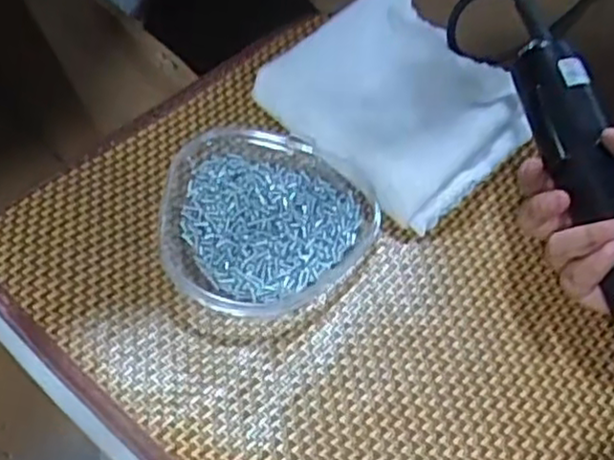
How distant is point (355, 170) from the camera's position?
18.97 inches

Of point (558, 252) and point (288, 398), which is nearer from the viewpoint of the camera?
point (288, 398)

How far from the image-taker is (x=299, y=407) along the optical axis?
0.383 metres

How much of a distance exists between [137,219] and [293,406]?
0.159 metres

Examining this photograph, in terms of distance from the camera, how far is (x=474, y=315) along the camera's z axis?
0.438 metres

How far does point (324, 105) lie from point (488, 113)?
0.370ft

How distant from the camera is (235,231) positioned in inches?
17.69

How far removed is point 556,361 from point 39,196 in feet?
1.089

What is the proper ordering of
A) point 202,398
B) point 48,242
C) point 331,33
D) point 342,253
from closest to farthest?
point 202,398 < point 48,242 < point 342,253 < point 331,33

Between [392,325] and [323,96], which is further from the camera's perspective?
[323,96]

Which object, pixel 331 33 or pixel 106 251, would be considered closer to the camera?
pixel 106 251

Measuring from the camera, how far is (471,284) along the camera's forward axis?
1.482 feet

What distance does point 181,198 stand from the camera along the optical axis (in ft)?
1.525

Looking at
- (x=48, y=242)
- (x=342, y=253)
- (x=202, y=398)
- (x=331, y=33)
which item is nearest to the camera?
(x=202, y=398)

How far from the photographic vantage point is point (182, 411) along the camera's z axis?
14.41 inches

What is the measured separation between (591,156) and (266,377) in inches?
8.99

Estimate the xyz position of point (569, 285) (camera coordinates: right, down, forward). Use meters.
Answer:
(0.159, 0.035, 0.440)

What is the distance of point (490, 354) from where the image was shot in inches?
16.59

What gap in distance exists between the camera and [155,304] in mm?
413

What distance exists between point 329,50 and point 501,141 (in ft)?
0.447

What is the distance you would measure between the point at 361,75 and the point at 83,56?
0.418m

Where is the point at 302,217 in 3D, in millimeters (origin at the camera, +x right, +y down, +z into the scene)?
(-3, -8, 459)

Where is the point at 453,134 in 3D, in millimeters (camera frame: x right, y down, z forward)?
(99, -64, 495)
